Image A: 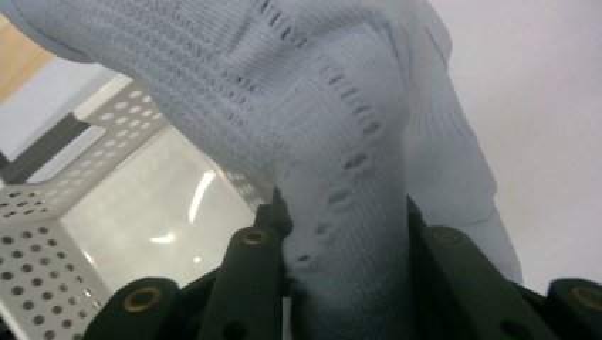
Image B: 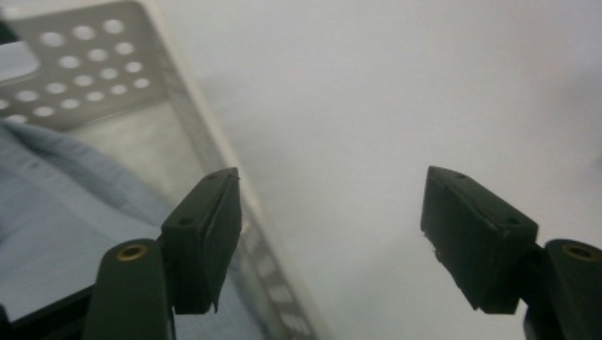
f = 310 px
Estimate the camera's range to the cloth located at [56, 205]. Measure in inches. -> It's roughly 7.5 in from the lens.
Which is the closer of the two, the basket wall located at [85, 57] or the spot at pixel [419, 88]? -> The basket wall located at [85, 57], by the look of it.
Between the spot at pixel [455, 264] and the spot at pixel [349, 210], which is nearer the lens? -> the spot at pixel [455, 264]
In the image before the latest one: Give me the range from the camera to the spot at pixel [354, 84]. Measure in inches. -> About 2.7 in from the camera.
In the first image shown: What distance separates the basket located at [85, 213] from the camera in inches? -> Close to 12.4 in.
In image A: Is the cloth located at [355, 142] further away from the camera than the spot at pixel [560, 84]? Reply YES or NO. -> NO
